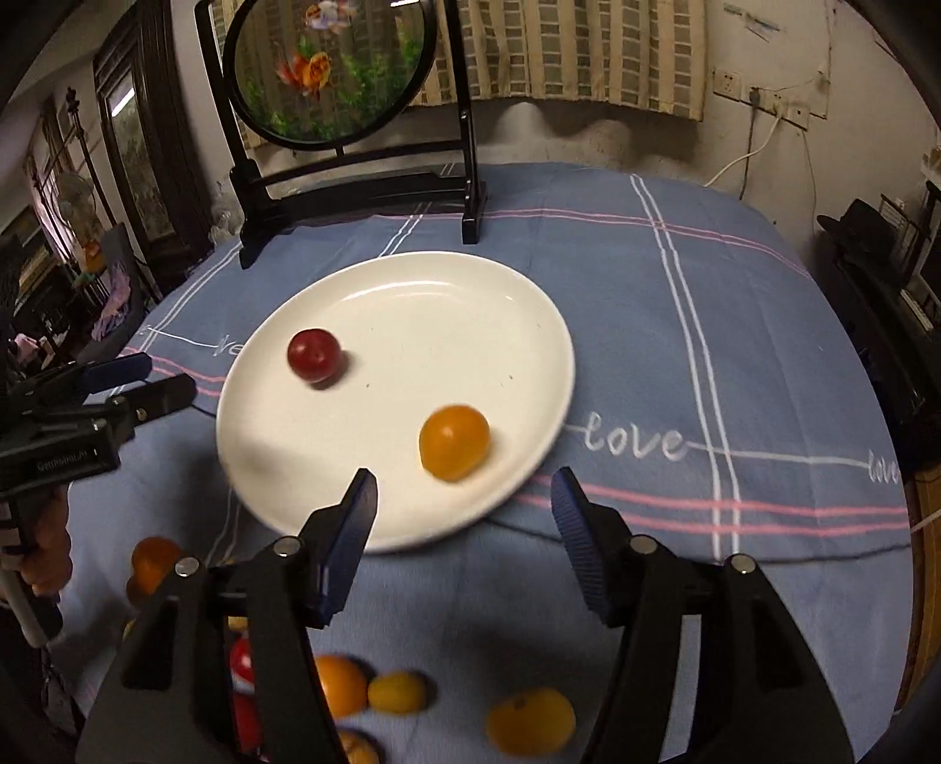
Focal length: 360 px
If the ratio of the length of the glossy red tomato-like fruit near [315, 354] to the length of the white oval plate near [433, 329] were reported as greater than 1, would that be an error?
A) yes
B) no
A) yes
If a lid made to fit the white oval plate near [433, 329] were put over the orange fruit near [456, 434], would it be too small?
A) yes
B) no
B) no
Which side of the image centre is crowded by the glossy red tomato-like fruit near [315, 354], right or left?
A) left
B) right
A) left
